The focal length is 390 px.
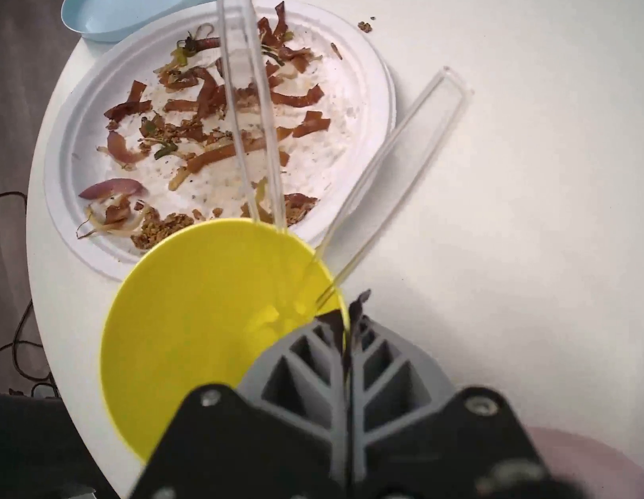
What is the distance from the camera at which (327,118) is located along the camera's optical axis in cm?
27.1

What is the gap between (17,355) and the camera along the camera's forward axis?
3.538 ft

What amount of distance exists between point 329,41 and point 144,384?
0.264 meters

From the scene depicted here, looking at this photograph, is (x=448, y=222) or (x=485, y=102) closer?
(x=448, y=222)

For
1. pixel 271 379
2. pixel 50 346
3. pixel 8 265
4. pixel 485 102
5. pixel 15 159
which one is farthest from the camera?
pixel 15 159

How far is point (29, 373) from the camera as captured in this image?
1052 millimetres

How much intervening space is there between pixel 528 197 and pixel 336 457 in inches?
8.54

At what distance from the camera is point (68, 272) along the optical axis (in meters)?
0.257

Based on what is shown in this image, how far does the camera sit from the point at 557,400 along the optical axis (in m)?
0.188

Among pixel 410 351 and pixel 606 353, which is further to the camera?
pixel 606 353

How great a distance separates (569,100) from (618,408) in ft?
0.683

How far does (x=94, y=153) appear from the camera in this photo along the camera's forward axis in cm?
28.5

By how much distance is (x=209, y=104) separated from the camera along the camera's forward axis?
0.290 m

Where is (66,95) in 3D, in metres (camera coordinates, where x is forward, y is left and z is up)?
(0.331, 0.239, 0.140)

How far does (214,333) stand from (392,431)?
0.111 meters

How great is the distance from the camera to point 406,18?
0.303m

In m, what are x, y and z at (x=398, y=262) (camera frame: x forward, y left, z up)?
(0.229, -0.045, -0.008)

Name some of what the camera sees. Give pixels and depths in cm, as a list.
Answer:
- thin dark scrap (350, 321): 12.2 cm
